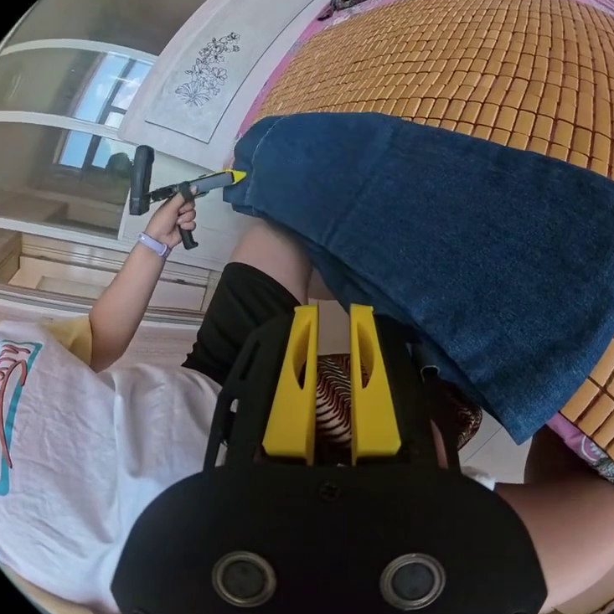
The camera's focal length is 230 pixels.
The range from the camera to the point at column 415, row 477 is 4.3 cm.
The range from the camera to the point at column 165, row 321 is 159.6 cm.
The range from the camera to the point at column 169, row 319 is 163.1 cm.
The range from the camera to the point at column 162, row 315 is 161.4 cm.
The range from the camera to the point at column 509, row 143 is 13.5 cm.
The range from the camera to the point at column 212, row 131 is 92.3 cm.
